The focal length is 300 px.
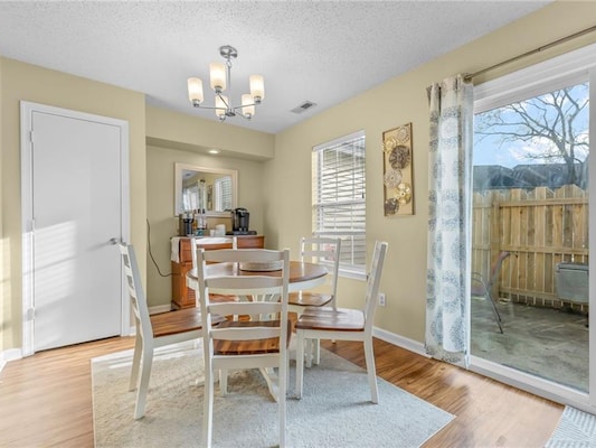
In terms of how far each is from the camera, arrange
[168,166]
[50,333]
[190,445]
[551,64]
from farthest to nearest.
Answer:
[168,166] → [50,333] → [551,64] → [190,445]

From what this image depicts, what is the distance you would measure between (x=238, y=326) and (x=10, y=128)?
2651mm

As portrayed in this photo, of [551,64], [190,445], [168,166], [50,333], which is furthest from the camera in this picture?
[168,166]

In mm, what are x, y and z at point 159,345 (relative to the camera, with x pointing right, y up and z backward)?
(-819, -722, -1824)

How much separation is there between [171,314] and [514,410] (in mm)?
2311

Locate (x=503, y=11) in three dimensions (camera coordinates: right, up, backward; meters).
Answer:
(1.39, 1.42, -1.95)

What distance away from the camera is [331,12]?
1999 millimetres

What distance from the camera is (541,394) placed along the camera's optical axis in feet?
6.18

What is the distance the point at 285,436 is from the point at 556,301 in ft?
6.38

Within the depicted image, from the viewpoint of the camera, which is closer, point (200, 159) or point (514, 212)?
point (514, 212)

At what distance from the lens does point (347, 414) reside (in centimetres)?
175

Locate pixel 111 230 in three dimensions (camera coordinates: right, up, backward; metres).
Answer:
(-1.84, -0.06, -3.07)

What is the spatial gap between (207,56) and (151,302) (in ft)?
9.94

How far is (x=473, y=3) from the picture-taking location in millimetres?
1896

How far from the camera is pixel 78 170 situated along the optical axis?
292cm

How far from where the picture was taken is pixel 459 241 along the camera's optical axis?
2212mm

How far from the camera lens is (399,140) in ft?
9.19

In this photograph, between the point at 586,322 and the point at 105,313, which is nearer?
the point at 586,322

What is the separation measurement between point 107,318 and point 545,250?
3.82 metres

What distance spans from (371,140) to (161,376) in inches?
111

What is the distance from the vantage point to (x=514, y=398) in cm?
189

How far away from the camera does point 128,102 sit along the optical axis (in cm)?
317

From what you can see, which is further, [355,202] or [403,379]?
[355,202]
